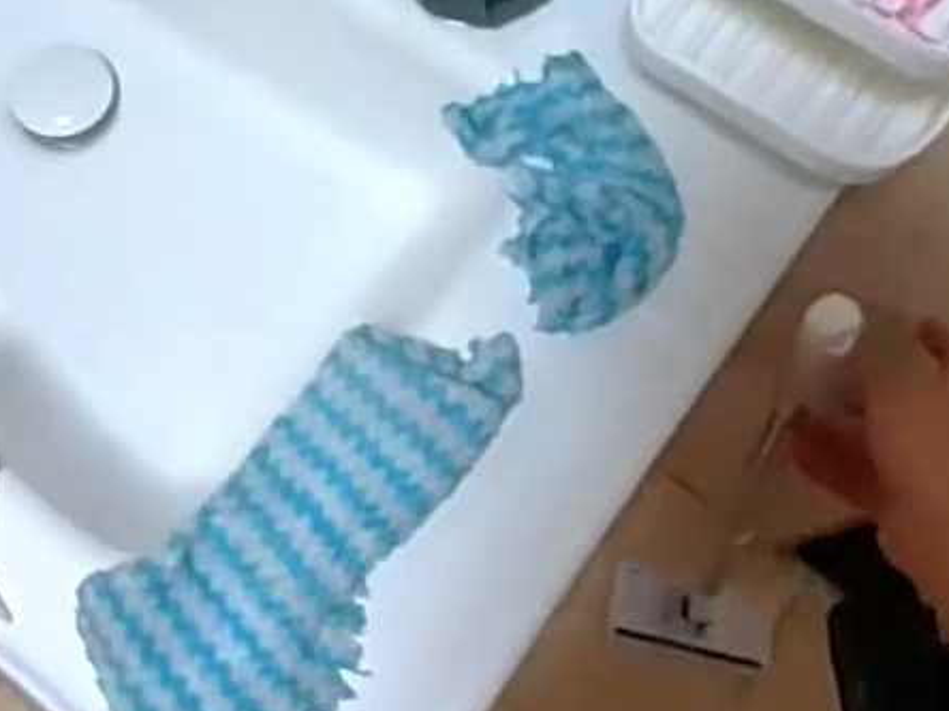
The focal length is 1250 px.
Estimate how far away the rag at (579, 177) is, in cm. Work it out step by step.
Edges: (509, 80), (619, 319)
Actual size ≈ 12.6 cm
Apparent size = sqrt((619 - 509)^2 + (319 - 80)^2) = 263 px
Distance = focal length * actual size / apparent size = 1250 * 12.6 / 263 = 59.9 cm
